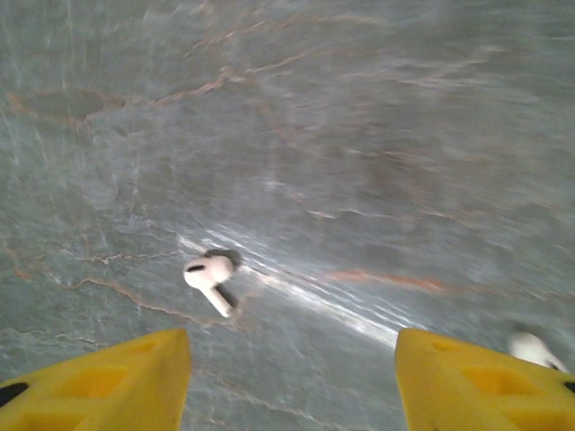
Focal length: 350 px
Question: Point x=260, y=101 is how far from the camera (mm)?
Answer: about 155 millimeters

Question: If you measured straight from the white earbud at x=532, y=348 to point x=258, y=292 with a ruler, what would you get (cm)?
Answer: about 12.1 centimeters

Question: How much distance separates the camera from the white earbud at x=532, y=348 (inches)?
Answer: about 5.6 inches

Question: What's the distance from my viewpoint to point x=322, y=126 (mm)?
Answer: about 151 millimeters

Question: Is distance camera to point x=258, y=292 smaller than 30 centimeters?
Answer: yep

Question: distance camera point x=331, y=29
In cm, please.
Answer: about 14.2 centimeters

